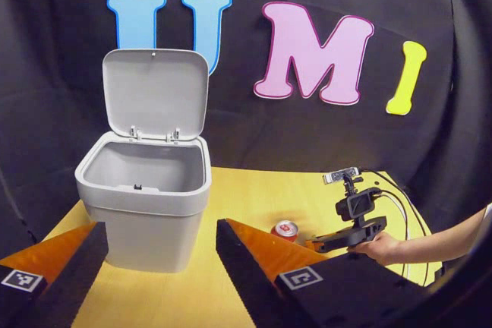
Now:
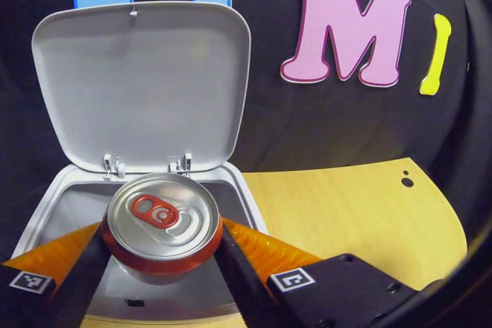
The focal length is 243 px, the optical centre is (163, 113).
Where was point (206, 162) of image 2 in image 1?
[187, 135]
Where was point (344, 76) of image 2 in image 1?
[305, 94]
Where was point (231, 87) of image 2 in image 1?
[199, 93]
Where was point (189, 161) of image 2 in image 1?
[178, 133]
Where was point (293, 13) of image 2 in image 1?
[264, 47]
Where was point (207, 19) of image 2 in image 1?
[187, 59]
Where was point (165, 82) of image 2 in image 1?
[166, 88]
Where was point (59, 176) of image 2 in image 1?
[101, 138]
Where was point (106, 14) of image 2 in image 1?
[139, 53]
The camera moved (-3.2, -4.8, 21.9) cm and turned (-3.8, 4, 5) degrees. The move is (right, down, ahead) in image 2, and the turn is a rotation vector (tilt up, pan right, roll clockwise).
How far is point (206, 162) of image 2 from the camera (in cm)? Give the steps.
In image 1: (187, 135)
Lens distortion: too large to triangulate
Depth by eye ~ 26.4 cm
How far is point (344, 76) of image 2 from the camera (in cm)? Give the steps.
In image 1: (305, 94)
Lens distortion: too large to triangulate
Depth by eye ~ 42.4 cm
